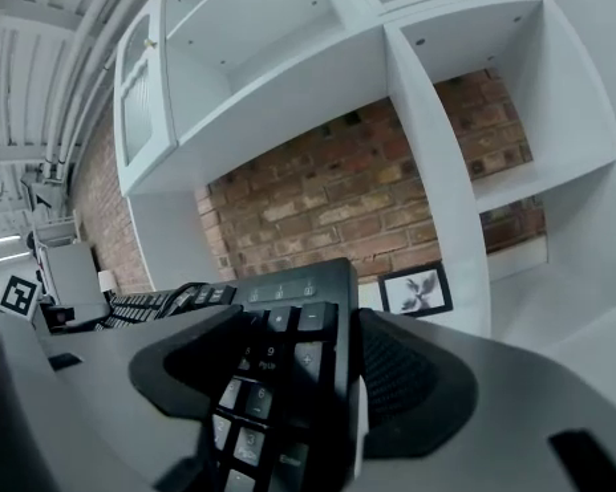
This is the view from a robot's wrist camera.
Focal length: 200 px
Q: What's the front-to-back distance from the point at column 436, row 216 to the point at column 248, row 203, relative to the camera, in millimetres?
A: 292 millimeters
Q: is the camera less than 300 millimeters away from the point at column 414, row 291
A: No
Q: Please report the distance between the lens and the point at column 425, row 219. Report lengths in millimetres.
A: 470 millimeters
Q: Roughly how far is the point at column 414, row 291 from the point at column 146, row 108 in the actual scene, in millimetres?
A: 756 millimeters
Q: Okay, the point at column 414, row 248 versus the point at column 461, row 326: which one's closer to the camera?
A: The point at column 461, row 326
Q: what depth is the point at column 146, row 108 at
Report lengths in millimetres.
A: 321 millimeters
